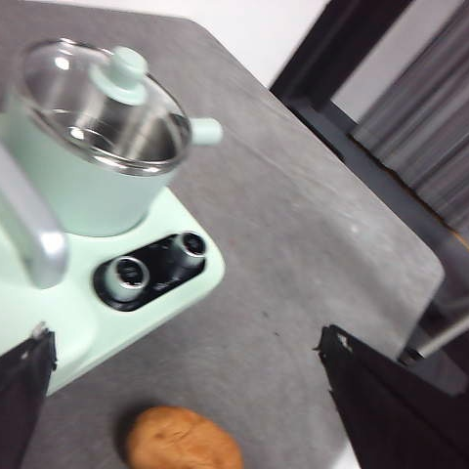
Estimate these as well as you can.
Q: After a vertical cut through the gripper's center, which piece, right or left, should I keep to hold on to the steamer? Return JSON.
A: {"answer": "left"}
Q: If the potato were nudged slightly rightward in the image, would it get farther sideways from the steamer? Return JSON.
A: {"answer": "yes"}
